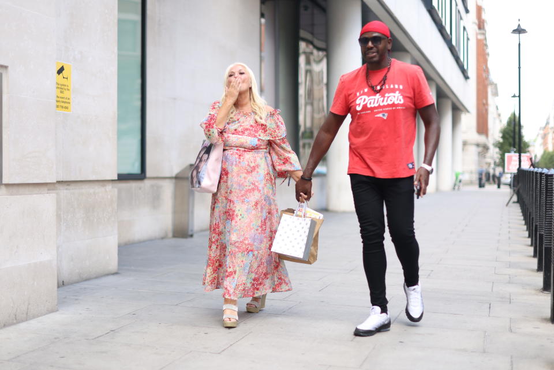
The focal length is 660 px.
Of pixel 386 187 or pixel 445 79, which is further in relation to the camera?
pixel 445 79

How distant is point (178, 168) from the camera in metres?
10.9

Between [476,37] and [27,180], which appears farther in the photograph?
[476,37]

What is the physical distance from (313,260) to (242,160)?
0.89 metres

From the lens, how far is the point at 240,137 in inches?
190

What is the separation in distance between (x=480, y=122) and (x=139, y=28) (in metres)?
71.2

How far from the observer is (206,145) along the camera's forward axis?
4.87 meters

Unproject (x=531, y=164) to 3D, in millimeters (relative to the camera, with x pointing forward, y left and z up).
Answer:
(19906, -7713, 611)

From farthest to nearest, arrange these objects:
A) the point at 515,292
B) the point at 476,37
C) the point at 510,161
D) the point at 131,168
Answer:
1. the point at 476,37
2. the point at 510,161
3. the point at 131,168
4. the point at 515,292

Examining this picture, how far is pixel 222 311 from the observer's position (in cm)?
513

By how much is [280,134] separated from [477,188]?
149ft

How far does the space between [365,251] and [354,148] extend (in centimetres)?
72

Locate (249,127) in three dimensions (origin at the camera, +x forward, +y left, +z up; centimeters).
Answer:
(486, 21, 42)

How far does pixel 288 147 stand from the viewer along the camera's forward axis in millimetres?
4984

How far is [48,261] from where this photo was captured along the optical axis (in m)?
4.96

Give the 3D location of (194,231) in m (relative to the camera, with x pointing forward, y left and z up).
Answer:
(11.32, 1.42, -0.80)

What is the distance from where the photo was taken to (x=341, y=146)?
17.1 metres

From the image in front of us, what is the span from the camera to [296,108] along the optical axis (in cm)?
1800

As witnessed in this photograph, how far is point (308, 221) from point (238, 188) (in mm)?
575

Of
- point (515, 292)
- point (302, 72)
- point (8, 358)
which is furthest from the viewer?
point (302, 72)

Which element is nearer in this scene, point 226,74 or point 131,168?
point 226,74

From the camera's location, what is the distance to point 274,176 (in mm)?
5055

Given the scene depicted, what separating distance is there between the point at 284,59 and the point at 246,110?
499 inches
